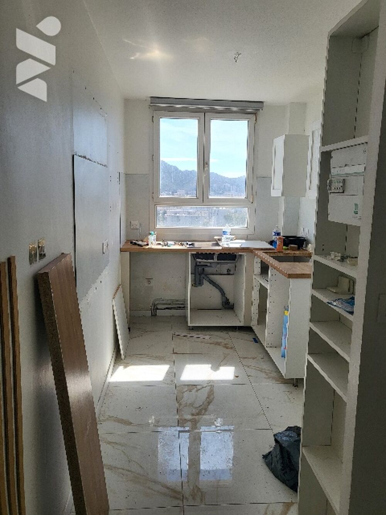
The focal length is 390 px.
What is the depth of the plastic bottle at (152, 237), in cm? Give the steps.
Edge pixels: (152, 230), (152, 246)
True span: about 16.4 cm
Span in the image = 246 - 230 = 16 px
Distance = focal length * true span / span in the image = 390 * 16.4 / 16 = 399.7 cm
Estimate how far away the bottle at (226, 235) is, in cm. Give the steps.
Edge pixels: (227, 227), (226, 245)
True span: about 20.0 cm
Span in the image = sqrt((227 - 226)^2 + (245 - 227)^2) = 18 px
Distance = focal length * true span / span in the image = 390 * 20.0 / 18 = 433.3 cm
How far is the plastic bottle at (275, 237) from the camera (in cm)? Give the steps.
Edge pixels: (276, 225), (275, 248)
True span: about 24.9 cm
Span in the image = sqrt((276 - 275)^2 + (248 - 225)^2) = 23 px
Distance = focal length * true span / span in the image = 390 * 24.9 / 23 = 422.2 cm
